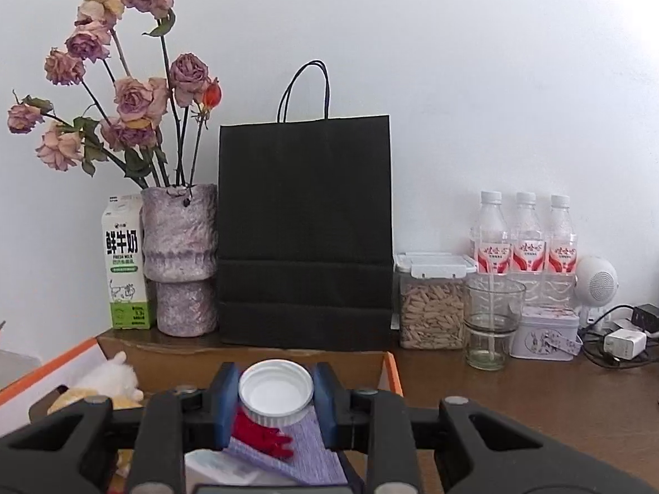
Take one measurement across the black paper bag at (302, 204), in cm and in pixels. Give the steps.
Physical size ≈ 24.3 cm
Edges: (218, 204), (390, 206)
Size in the image = sqrt((390 - 218)^2 + (206 - 204)^2) = 172 px
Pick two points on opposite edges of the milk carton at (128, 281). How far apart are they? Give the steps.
Physical size ≈ 23.0 cm
Edges: (119, 196), (134, 328)
Size in the image = sqrt((134 - 119)^2 + (328 - 196)^2) = 133 px
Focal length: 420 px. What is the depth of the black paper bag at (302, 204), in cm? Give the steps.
Depth = focal length * physical size / size in the image = 420 * 24.3 / 172 = 59.3 cm
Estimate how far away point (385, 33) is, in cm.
57.5
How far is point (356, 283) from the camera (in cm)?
55.6
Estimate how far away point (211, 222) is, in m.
0.633
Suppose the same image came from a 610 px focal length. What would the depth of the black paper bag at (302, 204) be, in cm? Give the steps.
Depth = focal length * physical size / size in the image = 610 * 24.3 / 172 = 86.2 cm
